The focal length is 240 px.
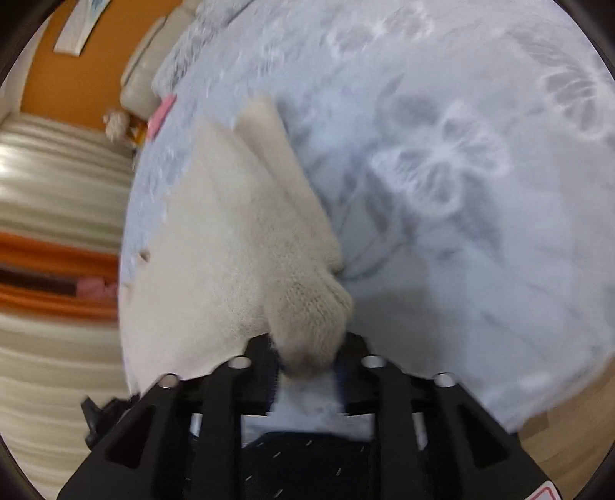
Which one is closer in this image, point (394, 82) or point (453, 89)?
point (453, 89)

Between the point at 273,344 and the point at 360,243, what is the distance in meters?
0.069

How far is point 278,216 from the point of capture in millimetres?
125

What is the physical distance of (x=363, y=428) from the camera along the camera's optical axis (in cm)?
10.5

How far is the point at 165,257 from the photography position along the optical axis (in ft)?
0.983

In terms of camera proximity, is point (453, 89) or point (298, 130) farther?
point (298, 130)

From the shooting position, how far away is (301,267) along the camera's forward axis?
11.0 centimetres

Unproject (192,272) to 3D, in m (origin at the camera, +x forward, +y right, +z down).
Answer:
(0.227, -0.121, 0.014)

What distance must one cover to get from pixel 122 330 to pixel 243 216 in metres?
0.752

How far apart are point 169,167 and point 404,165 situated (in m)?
0.482

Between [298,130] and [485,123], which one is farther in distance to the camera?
[298,130]

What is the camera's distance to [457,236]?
0.305 feet

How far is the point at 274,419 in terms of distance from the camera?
143 millimetres

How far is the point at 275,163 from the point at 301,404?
0.169 metres

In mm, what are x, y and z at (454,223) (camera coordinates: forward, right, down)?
(94, 68, -16)

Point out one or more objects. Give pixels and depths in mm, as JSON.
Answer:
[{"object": "sweater", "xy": [215, 239], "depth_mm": 209}]

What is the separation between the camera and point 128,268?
21.95 inches

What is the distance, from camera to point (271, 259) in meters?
0.115
